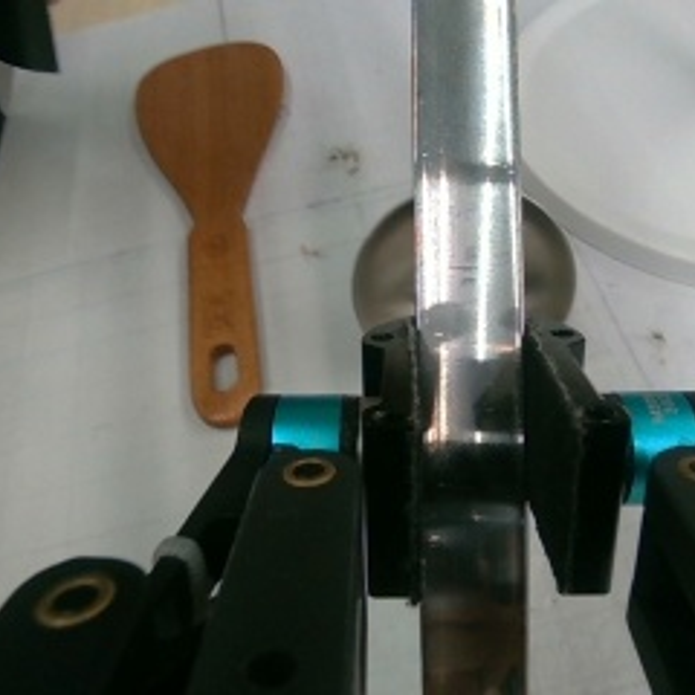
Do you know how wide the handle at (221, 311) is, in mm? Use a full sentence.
Side to side, the width of the handle at (221, 311) is about 25 mm.

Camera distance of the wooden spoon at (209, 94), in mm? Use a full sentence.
The wooden spoon at (209, 94) lies at roughly 311 mm from the camera.

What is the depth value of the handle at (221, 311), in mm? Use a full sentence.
The handle at (221, 311) appears at a camera distance of 235 mm.

